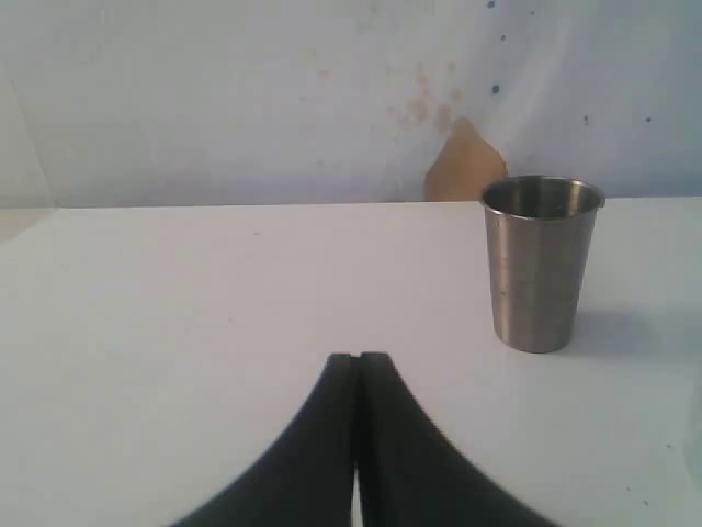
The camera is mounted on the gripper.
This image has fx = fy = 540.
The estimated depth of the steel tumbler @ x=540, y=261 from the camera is 39 cm.
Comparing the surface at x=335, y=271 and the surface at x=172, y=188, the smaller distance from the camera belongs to the surface at x=335, y=271.
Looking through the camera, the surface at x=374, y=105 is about 72 cm away.
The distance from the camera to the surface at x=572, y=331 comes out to 44 cm.
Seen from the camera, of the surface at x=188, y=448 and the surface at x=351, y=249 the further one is the surface at x=351, y=249.
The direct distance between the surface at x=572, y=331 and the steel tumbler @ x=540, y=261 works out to 9 cm.
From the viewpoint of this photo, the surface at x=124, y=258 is 64 cm away.
